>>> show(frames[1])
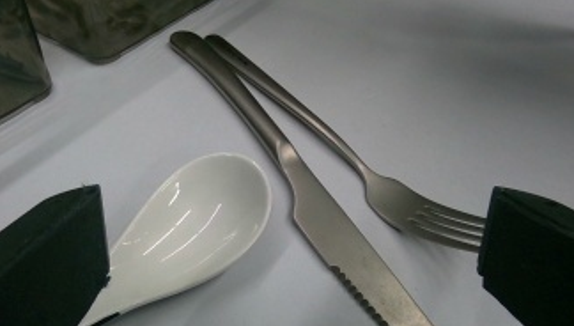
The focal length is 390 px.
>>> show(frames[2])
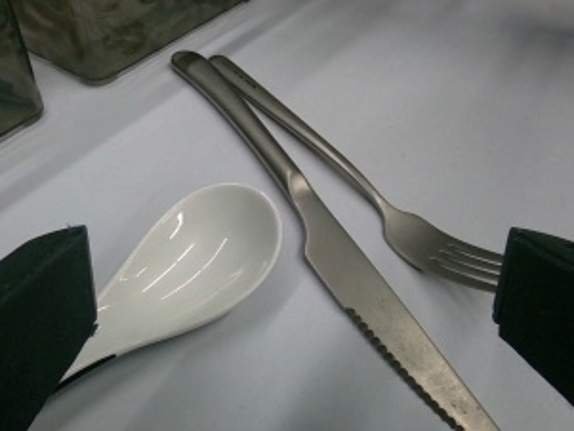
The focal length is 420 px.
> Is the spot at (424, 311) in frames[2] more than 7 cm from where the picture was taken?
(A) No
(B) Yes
B
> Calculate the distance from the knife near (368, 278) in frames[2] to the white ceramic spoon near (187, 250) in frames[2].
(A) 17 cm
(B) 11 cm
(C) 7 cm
C
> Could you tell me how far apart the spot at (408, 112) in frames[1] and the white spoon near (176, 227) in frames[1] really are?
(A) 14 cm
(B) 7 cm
A
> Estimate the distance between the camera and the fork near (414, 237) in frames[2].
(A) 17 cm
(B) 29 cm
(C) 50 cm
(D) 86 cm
A
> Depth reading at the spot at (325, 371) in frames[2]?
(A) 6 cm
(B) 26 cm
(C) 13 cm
C
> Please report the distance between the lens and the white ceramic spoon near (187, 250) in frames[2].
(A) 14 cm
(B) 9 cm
A
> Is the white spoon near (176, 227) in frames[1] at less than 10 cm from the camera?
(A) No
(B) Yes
A
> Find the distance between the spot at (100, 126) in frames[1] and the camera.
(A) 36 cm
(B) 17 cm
B
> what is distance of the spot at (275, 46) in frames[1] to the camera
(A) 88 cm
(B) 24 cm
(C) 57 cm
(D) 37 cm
B
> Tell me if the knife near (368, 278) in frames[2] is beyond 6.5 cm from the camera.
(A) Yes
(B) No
A
